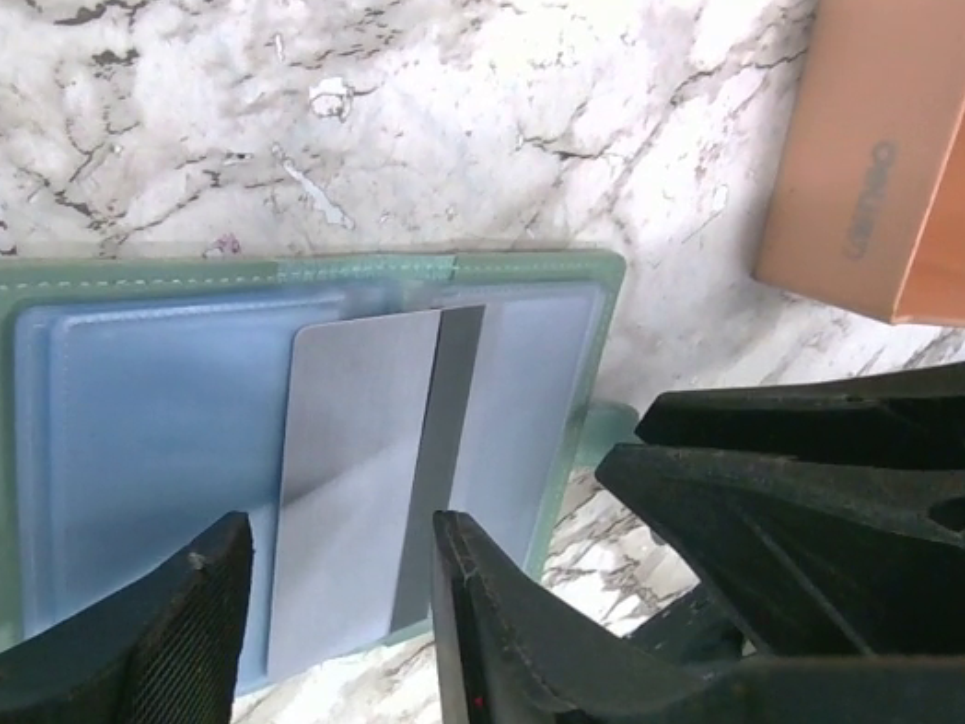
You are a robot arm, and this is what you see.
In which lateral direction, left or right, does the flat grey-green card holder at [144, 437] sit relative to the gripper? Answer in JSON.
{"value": "left"}
